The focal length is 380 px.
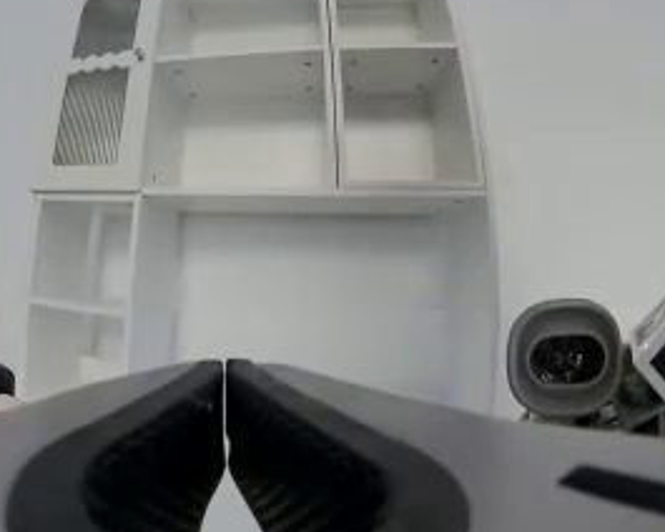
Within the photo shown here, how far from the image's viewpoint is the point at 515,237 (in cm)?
100.1

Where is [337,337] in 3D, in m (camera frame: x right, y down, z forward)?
(0.015, 0.183, 1.006)

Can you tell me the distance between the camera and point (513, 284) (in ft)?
3.282

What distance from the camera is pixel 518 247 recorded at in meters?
1.001

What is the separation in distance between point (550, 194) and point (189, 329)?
3.395ft

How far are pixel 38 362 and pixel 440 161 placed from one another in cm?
108.9

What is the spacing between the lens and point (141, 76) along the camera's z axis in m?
0.689

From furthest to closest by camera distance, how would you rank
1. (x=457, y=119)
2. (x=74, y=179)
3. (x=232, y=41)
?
(x=232, y=41), (x=457, y=119), (x=74, y=179)

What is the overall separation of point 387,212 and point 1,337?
134.4 cm

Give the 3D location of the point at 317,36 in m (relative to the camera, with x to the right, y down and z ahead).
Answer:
(-0.014, -0.640, 0.956)

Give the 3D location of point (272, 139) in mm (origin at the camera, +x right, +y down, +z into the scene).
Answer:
(-150, -333, 958)

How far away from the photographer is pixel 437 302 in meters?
1.006

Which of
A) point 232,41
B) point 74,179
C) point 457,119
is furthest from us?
point 232,41

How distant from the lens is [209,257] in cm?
100.8

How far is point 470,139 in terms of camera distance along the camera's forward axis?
754 mm

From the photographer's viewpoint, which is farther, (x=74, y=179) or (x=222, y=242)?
(x=222, y=242)

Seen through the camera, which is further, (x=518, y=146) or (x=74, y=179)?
(x=518, y=146)

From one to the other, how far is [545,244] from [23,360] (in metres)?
1.300

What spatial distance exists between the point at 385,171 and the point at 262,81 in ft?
1.279

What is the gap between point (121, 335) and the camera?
97.5 centimetres

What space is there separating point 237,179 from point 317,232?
254 millimetres

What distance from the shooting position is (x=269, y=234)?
3.308 ft

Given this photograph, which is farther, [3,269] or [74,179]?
[3,269]
